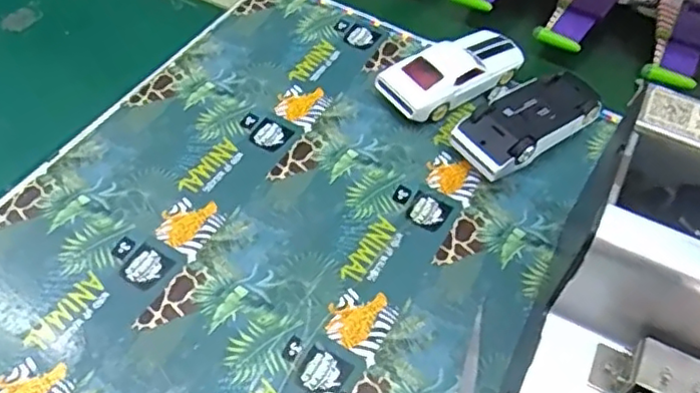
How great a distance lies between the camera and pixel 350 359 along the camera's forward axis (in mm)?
399

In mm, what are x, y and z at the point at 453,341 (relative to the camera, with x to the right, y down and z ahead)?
(67, 93, 408)

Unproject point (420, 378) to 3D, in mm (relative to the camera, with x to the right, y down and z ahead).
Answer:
(44, 113, 393)

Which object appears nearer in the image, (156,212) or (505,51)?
(156,212)

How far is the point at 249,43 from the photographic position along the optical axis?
22.67 inches

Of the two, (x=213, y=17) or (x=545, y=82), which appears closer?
(x=545, y=82)

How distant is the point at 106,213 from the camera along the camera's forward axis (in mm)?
458

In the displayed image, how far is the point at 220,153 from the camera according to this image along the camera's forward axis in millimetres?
498

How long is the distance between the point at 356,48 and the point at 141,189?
23.1 cm

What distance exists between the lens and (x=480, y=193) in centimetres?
48.1

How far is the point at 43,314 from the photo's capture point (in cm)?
40.8

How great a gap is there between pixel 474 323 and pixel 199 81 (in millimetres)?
307

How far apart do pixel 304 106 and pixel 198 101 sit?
0.088 metres

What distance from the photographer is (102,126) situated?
1.671ft

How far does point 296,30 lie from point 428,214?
233mm

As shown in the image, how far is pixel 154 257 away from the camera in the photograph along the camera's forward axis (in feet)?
1.430

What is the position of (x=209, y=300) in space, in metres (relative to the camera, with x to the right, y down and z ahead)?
(-0.093, 0.069, 0.419)

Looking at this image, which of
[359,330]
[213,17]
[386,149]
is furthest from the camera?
[213,17]

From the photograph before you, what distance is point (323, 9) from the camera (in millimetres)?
609

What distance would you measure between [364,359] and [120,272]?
0.175 metres

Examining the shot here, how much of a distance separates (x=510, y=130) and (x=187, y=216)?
24.8 centimetres

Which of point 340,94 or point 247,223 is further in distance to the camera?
point 340,94

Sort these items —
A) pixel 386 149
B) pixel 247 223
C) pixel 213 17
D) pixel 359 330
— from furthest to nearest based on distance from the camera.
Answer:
1. pixel 213 17
2. pixel 386 149
3. pixel 247 223
4. pixel 359 330
